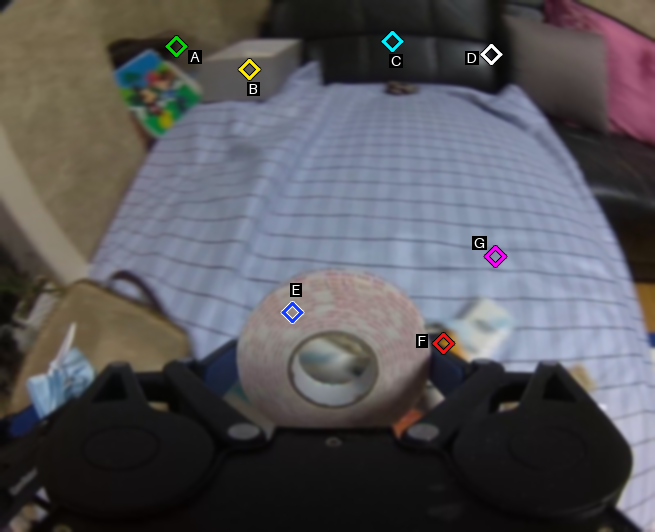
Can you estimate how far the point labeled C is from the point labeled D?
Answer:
35.7 centimetres
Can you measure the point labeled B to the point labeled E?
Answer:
69.2 centimetres
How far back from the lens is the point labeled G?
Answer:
35.6 centimetres
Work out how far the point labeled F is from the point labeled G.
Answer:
17.3 centimetres
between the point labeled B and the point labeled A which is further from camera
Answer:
The point labeled A
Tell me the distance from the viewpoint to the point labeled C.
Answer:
83.8 centimetres
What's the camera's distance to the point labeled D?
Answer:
76.9 centimetres
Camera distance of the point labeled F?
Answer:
25.3 centimetres
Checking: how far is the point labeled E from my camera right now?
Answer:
11.6 centimetres
